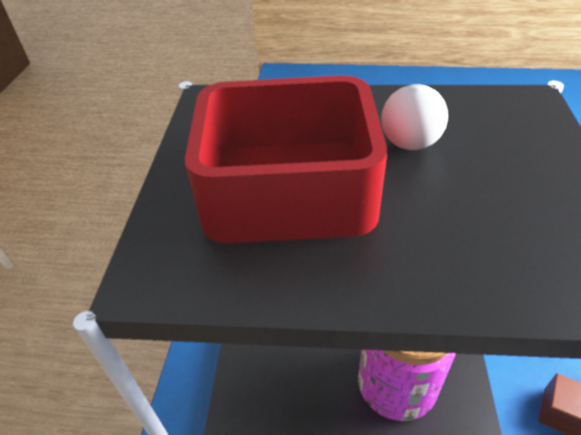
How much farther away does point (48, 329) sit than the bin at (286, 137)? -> 1329 millimeters.
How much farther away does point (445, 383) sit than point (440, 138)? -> 180 millimeters.
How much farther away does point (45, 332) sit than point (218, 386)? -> 1124 millimeters.
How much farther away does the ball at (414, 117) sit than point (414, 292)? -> 52 millimeters.
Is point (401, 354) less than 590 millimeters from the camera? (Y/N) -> Y.
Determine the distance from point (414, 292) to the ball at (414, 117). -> 115 millimeters.
